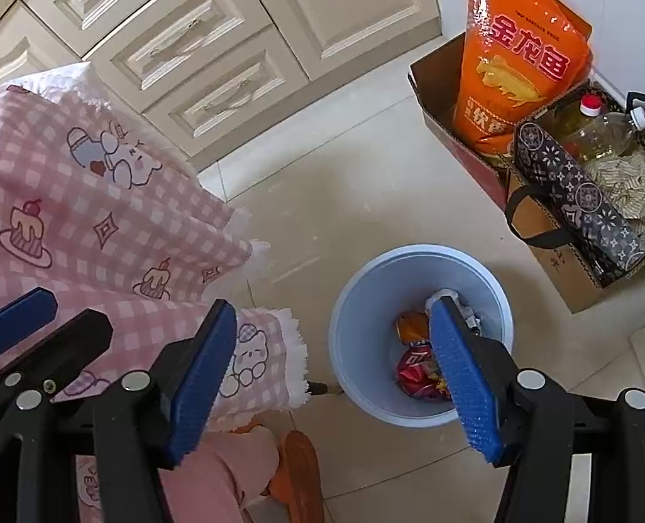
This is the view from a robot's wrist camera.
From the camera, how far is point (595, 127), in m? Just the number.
0.441
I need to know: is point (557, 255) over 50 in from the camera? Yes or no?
No
